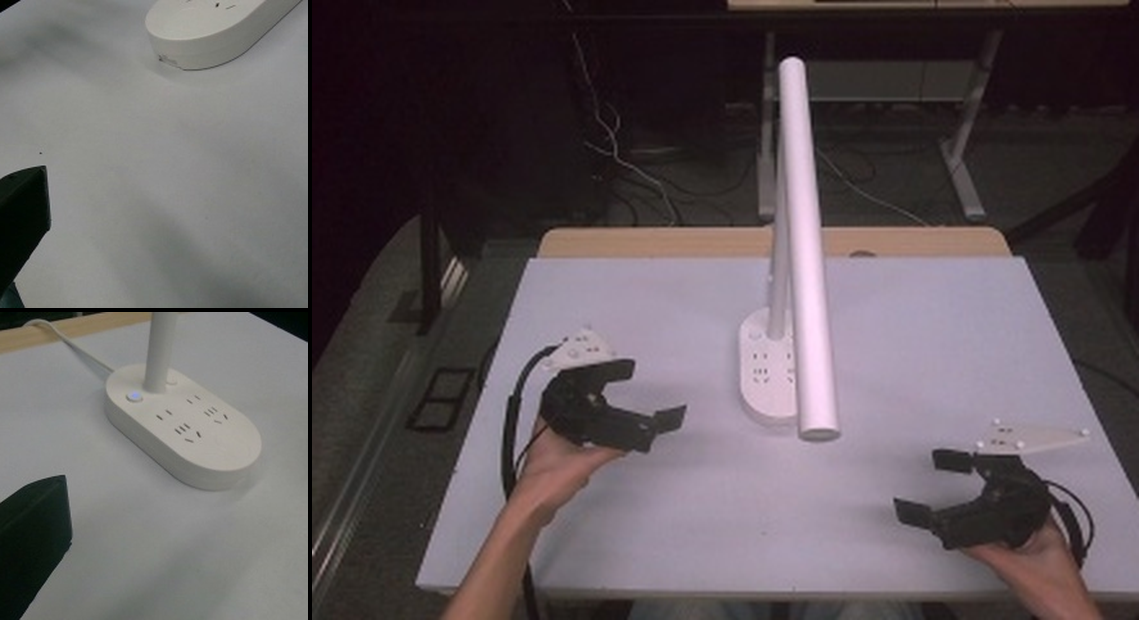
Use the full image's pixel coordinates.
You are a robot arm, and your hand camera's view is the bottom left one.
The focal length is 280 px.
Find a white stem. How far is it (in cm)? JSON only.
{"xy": [159, 351], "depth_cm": 25.3}
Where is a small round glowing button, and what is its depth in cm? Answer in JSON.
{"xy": [134, 396], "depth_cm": 27.5}
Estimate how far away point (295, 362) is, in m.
0.461
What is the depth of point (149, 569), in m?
0.203
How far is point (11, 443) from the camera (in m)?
0.253
